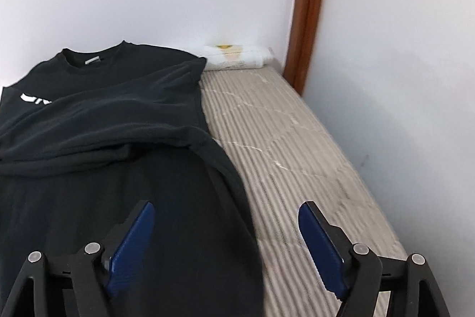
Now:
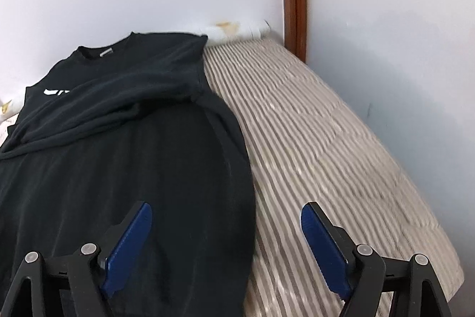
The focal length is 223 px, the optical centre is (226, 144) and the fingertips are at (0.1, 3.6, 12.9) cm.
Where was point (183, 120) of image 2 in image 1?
[180, 174]
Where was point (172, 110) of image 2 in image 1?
[167, 154]
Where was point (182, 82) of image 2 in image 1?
[180, 125]
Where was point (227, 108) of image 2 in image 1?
[229, 162]
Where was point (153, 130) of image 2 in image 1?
[146, 182]
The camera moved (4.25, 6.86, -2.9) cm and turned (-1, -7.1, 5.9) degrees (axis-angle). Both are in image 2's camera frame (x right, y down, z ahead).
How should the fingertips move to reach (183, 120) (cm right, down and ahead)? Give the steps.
Match in image 1: (180, 174)
Lens distortion: small
Without the rotation = (180, 174) rotated by (1, 7.1, -5.9) degrees = (211, 173)
Shift in y = 173 - 120 = 53 px
Pixels from centre = 173 - 144 = 29 px
Depth = (focal length * move down - pixels from centre * move ahead) / shift = (223 * 6.86 - 29 * (-2.9)) / 53 = (1529.78 - (-84.1)) / 53 = 1613.88 / 53 = 30.5 cm
Right of the camera ≈ -6.1 cm
Down from the camera ≈ -3.3 cm
Offset = (right, down, depth) - fingertips = (-6.1, -3.3, 30.5) - (0.1, 3.6, 12.9) = (-6.2, -6.9, 17.6) cm
Would closing now pinch that exact spot? no
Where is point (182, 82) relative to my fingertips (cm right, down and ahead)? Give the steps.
Match in image 1: (180, 125)
Lens distortion: small
Without the rotation = (180, 125) rotated by (1, 7.1, -5.9) degrees = (206, 125)
Shift in y = 125 - 82 = 43 px
Pixels from centre = 125 - 144 = -19 px
Depth = (focal length * move down - pixels from centre * move ahead) / shift = (223 * 6.86 - (-19) * (-2.9)) / 43 = (1529.78 - 55.1) / 43 = 1474.68 / 43 = 34.3 cm
Right of the camera ≈ -7.1 cm
Down from the camera ≈ -10.0 cm
Offset = (right, down, depth) - fingertips = (-7.1, -10.0, 34.3) - (0.1, 3.6, 12.9) = (-7.2, -13.6, 21.4) cm
Would closing now pinch that exact spot? no
